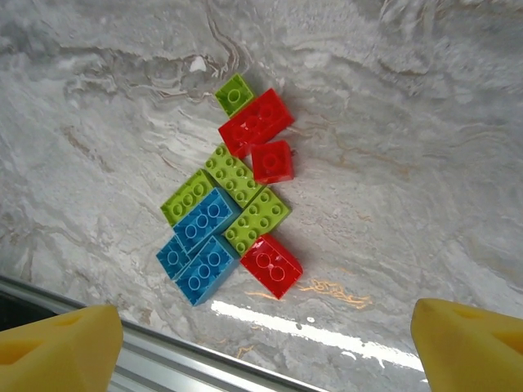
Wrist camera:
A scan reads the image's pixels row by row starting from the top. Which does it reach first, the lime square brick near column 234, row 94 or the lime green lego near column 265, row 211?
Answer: the lime square brick
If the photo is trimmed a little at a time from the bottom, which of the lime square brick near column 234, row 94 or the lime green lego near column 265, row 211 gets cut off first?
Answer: the lime green lego
